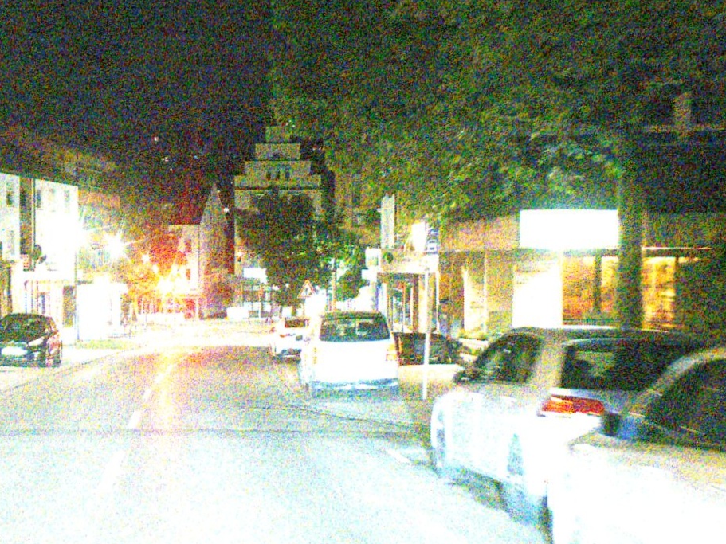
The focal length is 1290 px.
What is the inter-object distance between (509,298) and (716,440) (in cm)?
2599

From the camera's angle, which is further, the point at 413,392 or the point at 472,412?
the point at 413,392

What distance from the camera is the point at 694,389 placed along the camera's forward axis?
267 inches

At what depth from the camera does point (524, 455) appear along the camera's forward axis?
32.7 ft

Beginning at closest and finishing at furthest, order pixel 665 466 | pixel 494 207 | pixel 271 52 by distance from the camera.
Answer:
pixel 665 466
pixel 271 52
pixel 494 207

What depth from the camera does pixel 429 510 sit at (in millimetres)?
10307

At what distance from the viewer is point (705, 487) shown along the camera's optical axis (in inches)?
228

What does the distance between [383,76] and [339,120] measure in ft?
3.40

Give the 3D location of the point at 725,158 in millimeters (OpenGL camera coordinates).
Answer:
(7938, 2354, -29575)

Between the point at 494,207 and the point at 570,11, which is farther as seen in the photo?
the point at 494,207

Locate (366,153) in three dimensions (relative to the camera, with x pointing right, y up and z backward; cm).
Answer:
(4, 207, -2384)

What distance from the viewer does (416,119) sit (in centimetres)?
2135

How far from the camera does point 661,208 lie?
24712 mm

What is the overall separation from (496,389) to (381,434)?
6210 millimetres

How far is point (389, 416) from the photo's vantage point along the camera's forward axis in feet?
65.8

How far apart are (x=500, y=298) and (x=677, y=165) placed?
5.11 m

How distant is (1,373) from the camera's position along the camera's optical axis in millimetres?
32200

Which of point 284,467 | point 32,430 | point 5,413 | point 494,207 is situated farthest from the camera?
point 494,207

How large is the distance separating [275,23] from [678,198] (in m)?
8.44

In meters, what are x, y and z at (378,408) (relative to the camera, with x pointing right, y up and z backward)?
(0.24, -2.16, -21.43)

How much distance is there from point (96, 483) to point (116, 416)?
7.61 m

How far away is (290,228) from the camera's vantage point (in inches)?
2177

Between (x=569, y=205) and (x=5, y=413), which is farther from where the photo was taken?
(x=569, y=205)
